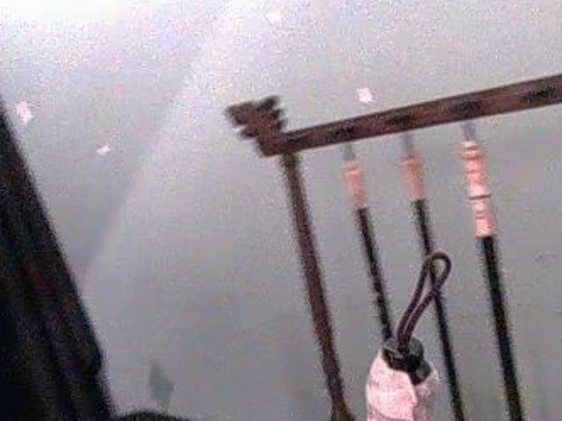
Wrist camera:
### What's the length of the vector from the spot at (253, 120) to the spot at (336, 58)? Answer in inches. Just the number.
5.2

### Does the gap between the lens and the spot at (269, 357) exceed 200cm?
No

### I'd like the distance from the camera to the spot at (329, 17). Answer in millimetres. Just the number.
555

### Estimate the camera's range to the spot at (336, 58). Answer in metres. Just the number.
0.561

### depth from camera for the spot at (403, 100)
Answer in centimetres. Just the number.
52.1

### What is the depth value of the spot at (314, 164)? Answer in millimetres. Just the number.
618

